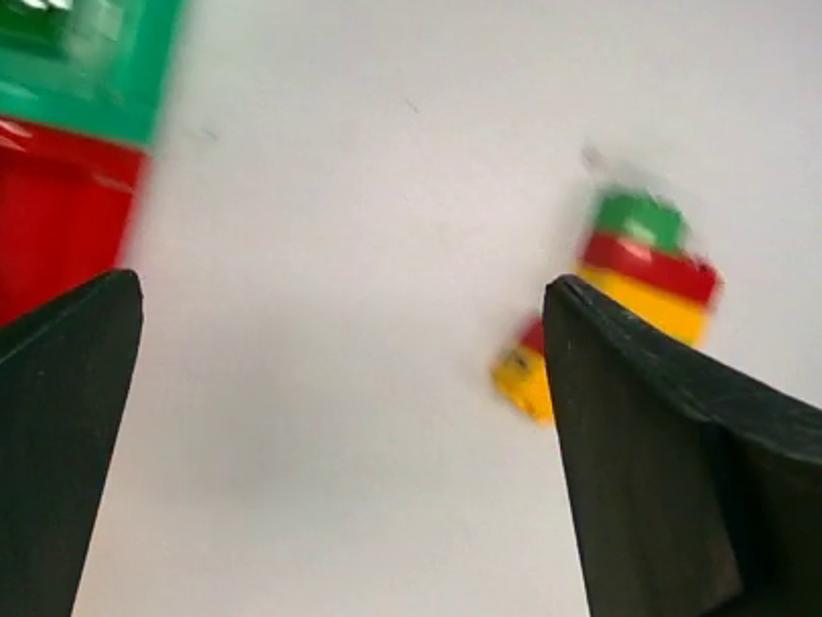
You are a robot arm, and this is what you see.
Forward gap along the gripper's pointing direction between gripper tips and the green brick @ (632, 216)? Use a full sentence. Moving straight along its axis, the tool tip reaches the level of the green brick @ (632, 216) after 0.151 m.
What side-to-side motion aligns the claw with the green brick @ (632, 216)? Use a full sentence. The left/right displacement of the green brick @ (632, 216) relative to the tool tip is 0.131 m to the right.
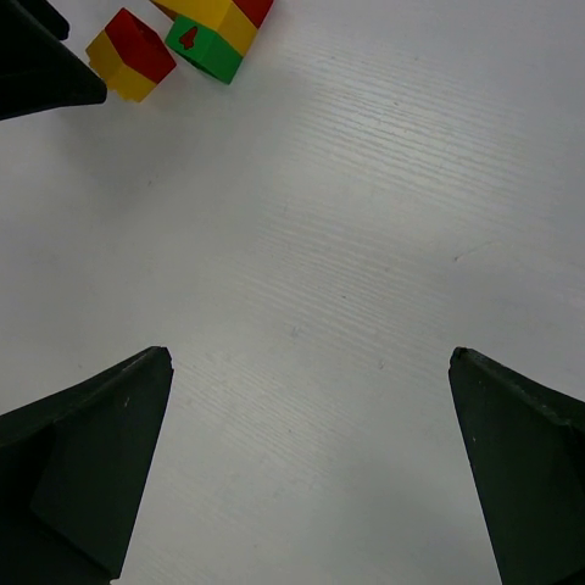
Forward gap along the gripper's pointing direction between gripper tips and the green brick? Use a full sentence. Moving straight along its axis, the tool tip reaches the level of the green brick after 0.199 m.
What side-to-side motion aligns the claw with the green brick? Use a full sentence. The left/right displacement of the green brick relative to the tool tip is 0.057 m to the left.
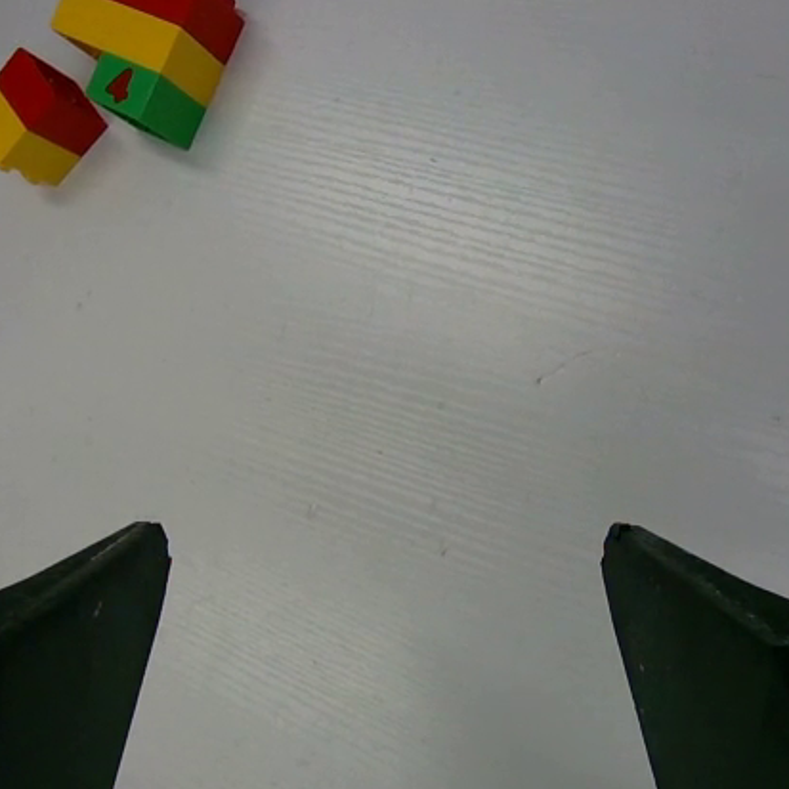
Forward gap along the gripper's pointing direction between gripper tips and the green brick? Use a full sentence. Moving straight along its axis, the tool tip reaches the level of the green brick after 0.205 m.
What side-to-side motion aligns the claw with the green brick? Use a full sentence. The left/right displacement of the green brick relative to the tool tip is 0.099 m to the left.
